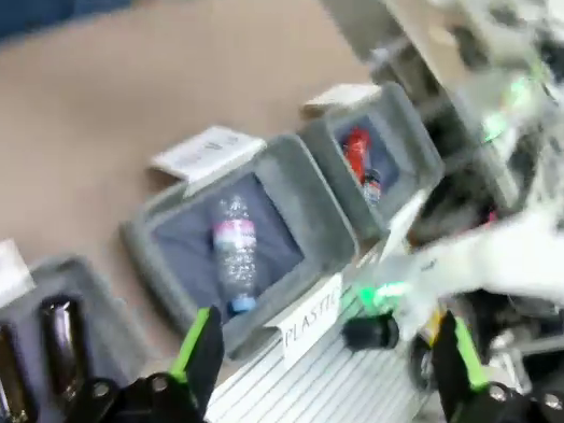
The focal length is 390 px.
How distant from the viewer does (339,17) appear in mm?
2446

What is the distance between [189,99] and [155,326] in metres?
0.357

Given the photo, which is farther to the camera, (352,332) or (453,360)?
(352,332)

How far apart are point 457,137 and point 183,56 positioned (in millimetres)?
1965

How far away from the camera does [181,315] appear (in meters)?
0.430

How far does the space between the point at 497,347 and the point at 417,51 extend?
1.248 m

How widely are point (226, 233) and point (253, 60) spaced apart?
36.8cm

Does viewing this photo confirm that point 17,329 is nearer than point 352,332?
Yes

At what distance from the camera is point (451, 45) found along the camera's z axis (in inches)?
69.99

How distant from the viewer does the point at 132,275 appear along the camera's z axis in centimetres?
48.3

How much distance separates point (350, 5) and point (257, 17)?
7.221ft

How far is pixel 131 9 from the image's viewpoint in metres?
0.590

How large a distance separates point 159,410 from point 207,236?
47.5 centimetres

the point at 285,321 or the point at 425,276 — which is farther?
the point at 425,276

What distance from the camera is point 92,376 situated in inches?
14.81

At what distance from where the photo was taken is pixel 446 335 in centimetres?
12.1

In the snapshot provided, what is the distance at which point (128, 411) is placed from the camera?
8.6 cm

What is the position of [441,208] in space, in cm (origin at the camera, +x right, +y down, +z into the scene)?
(90.2, -2.3, 208.2)

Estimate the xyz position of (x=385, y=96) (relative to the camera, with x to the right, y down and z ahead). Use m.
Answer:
(0.225, -0.254, 0.810)

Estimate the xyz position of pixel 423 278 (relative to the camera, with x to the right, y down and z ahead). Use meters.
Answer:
(0.312, 0.147, 0.816)

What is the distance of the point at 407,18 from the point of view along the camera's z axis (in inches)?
61.88

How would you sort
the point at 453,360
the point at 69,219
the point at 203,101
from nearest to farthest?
the point at 453,360
the point at 69,219
the point at 203,101

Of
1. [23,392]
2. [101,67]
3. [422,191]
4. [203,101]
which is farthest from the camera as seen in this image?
[422,191]
